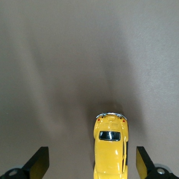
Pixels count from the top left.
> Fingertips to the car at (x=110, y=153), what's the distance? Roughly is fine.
~0.03 m.
